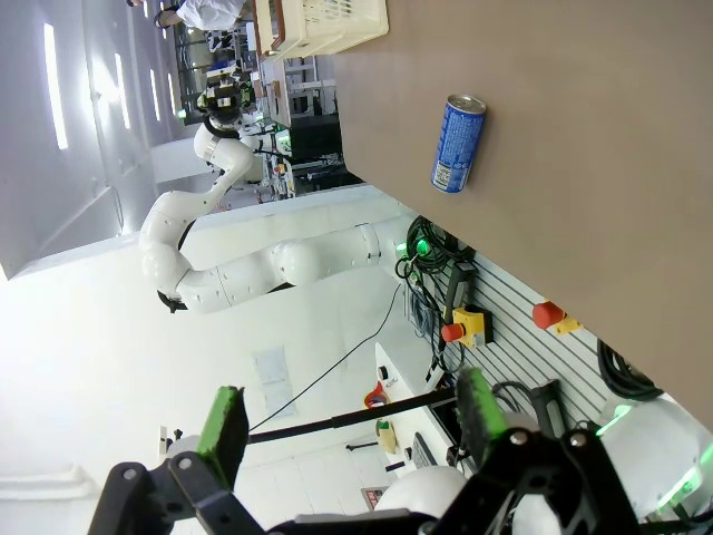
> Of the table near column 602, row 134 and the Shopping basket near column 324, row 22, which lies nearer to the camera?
The table.
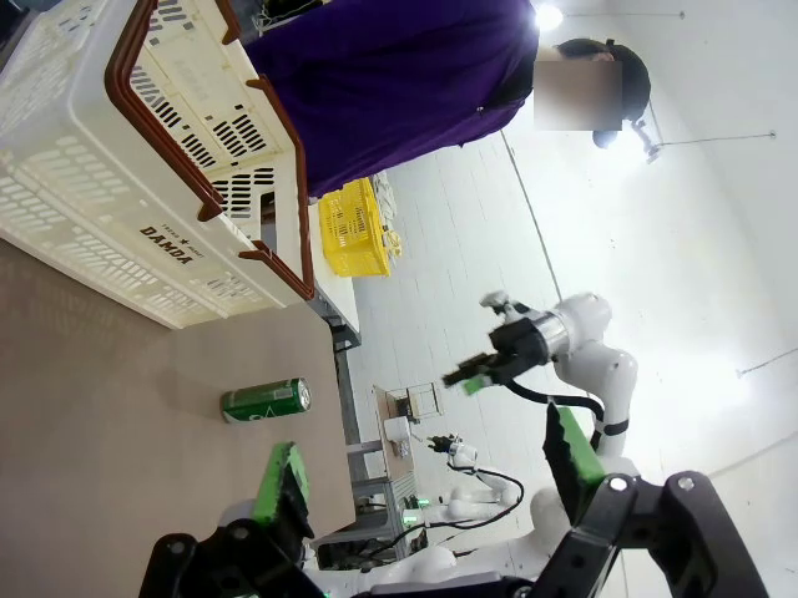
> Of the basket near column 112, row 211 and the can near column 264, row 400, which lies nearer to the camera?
The basket.
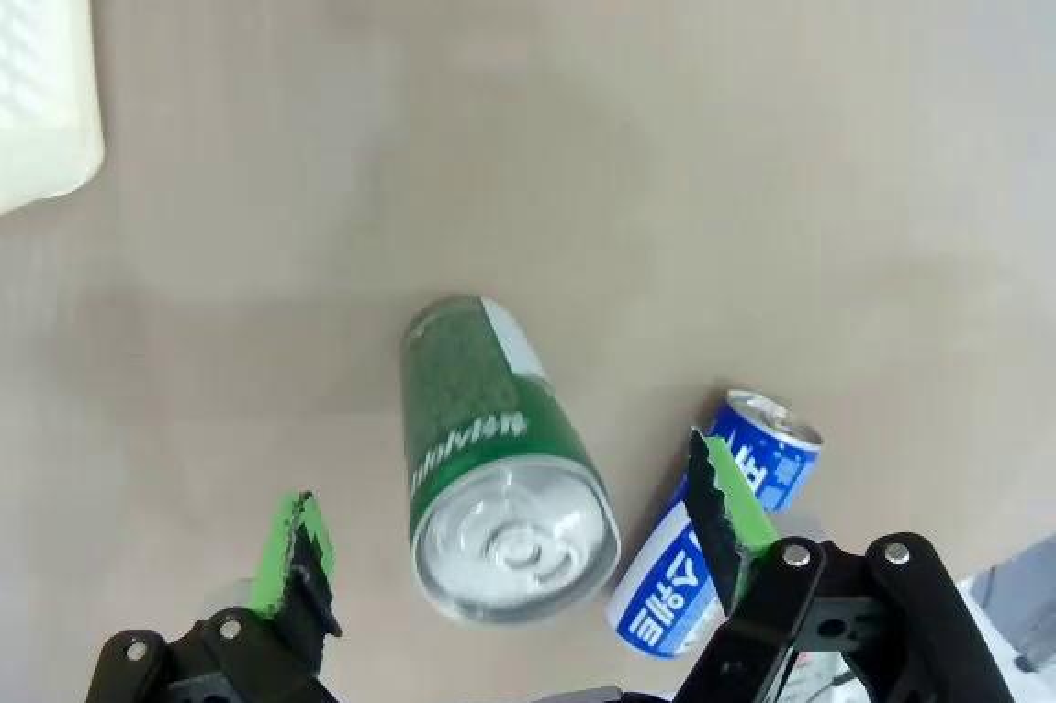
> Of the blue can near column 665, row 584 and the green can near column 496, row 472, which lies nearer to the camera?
The green can.
